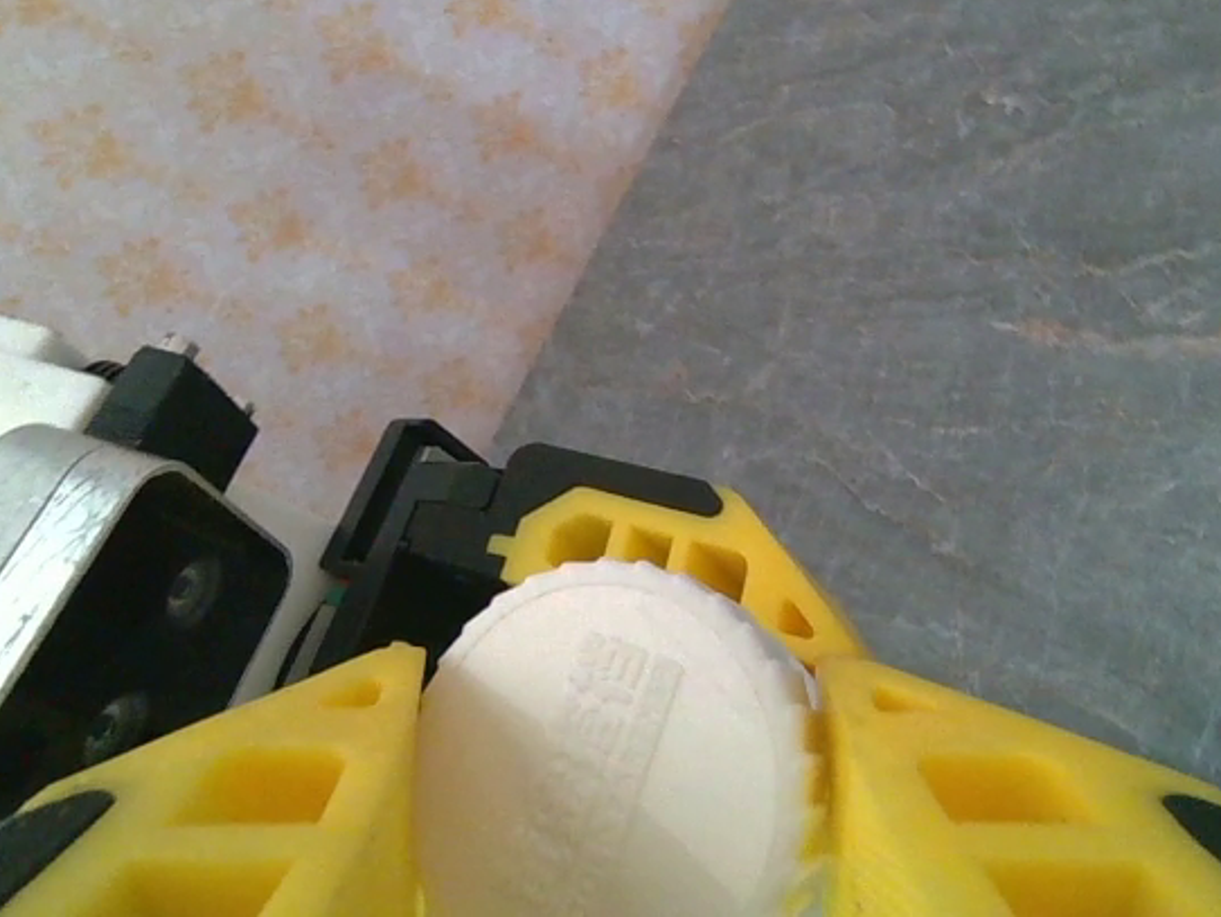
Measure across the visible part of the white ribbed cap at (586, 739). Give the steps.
True size ~ 3.3 cm
Edge pixels: (420, 739), (803, 739)
Size in pixels = 803 - 420 = 383 px
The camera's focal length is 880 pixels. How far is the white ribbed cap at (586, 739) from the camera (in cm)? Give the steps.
Depth = focal length * true size / size in pixels = 880 * 3.3 / 383 = 7.6 cm
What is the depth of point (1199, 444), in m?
0.314
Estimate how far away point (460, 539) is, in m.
0.152
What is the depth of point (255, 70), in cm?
59.2
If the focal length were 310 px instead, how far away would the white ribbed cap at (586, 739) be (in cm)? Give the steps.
Depth = focal length * true size / size in pixels = 310 * 3.3 / 383 = 2.7 cm
